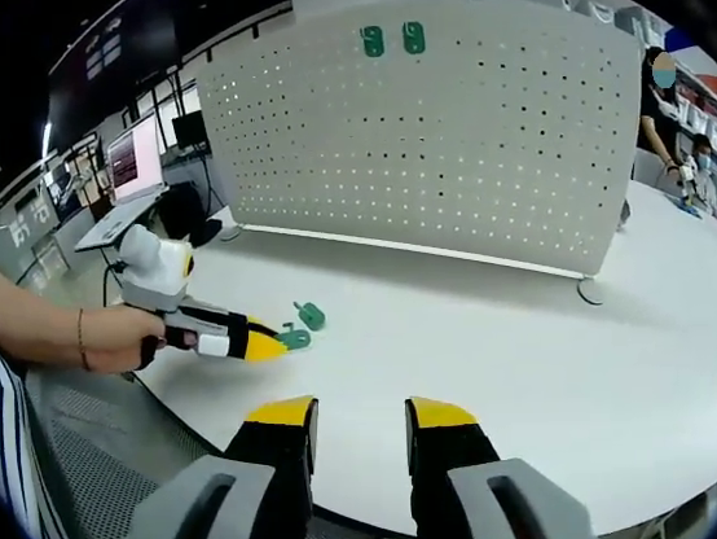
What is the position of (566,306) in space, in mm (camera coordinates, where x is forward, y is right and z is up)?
(292, 282, -50)

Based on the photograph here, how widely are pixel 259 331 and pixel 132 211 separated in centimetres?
63.0

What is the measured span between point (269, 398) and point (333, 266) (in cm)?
22.7

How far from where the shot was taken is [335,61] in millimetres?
288

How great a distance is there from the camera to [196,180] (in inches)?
88.78

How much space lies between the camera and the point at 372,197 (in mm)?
404

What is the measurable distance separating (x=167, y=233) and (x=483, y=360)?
3.025 m

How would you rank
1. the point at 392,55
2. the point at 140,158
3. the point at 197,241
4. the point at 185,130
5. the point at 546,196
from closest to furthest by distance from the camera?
the point at 392,55
the point at 546,196
the point at 197,241
the point at 140,158
the point at 185,130

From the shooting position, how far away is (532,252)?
343mm

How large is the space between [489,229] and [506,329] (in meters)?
0.145

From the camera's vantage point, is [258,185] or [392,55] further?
[258,185]

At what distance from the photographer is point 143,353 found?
0.190m

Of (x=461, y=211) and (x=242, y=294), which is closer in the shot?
(x=461, y=211)

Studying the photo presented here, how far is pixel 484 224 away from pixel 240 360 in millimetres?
369

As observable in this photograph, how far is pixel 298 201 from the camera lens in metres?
0.467

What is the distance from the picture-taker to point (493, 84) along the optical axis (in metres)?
0.236

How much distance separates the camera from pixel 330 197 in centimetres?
43.5

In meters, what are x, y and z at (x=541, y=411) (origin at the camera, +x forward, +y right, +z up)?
(0.198, 0.179, -0.139)

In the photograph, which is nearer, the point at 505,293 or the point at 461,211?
the point at 505,293

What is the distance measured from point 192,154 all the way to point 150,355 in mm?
2823

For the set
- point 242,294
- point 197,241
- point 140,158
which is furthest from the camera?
point 140,158

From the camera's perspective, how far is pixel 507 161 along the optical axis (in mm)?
287

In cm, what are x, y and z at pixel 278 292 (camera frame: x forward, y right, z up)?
(38.9, -11.6, -3.3)
